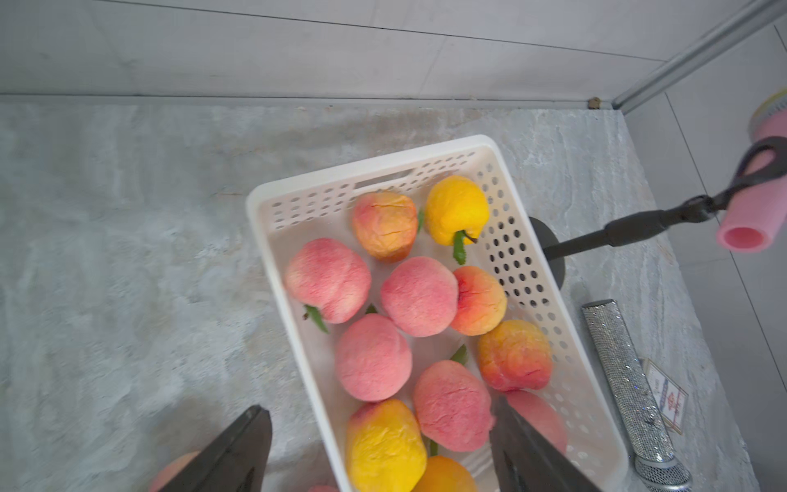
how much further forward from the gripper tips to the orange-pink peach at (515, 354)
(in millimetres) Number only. 134
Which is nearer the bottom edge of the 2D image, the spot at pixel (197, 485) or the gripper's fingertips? the spot at pixel (197, 485)
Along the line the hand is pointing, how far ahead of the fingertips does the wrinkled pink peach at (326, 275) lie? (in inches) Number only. 5.0
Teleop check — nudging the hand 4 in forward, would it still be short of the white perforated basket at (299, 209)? yes
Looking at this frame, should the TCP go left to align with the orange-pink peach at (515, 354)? no
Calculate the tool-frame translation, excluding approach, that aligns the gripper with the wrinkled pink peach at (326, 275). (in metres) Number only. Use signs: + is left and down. 0.046, 0.025
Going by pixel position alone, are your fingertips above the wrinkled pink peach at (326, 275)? no
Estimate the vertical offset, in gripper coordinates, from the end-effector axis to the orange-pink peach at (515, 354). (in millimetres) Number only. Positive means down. 112
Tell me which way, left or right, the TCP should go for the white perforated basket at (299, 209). left
